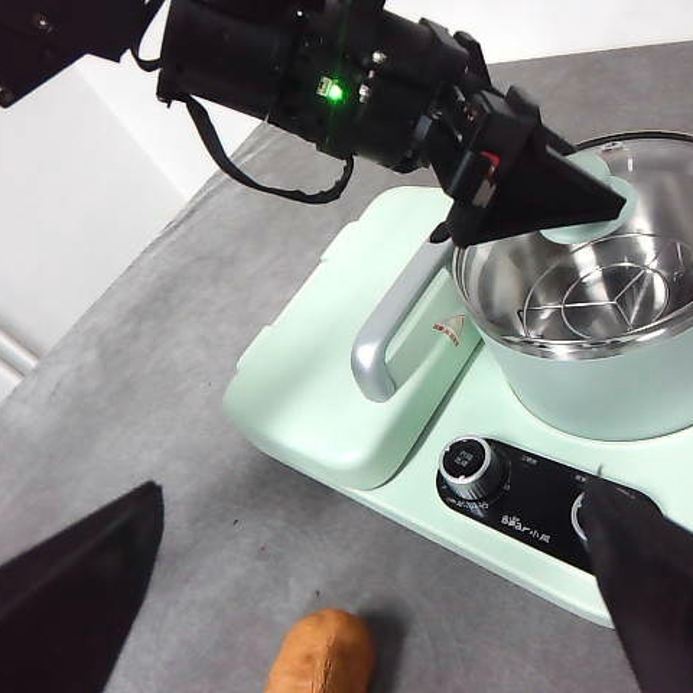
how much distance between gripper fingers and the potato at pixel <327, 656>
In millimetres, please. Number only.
295
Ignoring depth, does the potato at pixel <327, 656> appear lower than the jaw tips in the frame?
yes
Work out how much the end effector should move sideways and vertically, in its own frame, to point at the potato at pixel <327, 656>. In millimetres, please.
27 to the left and 231 down
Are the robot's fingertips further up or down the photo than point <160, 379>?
down
